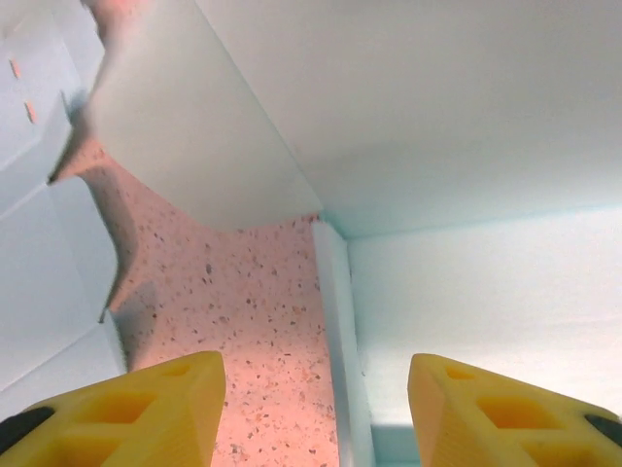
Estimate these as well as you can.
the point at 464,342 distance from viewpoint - 0.162 metres
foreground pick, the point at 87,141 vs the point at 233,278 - The point at 233,278
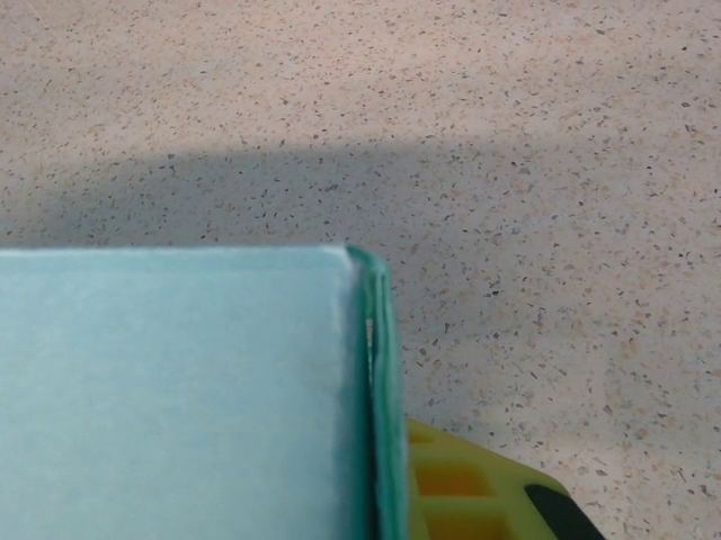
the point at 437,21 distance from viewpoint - 0.279 metres
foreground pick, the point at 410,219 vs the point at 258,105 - The point at 410,219
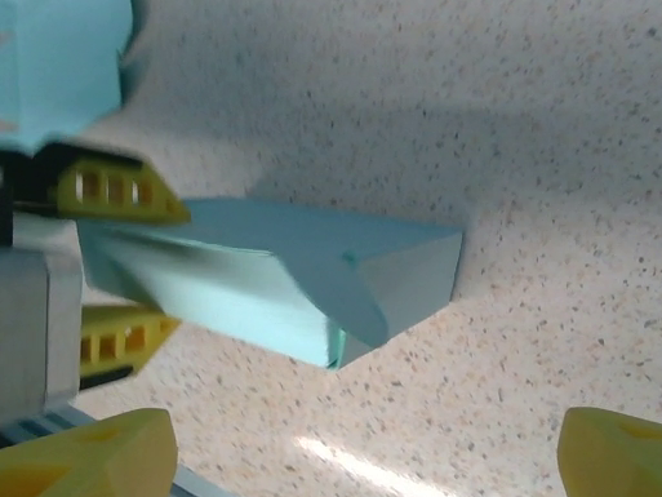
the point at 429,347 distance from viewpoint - 0.261 metres
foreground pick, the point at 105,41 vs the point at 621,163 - The point at 621,163
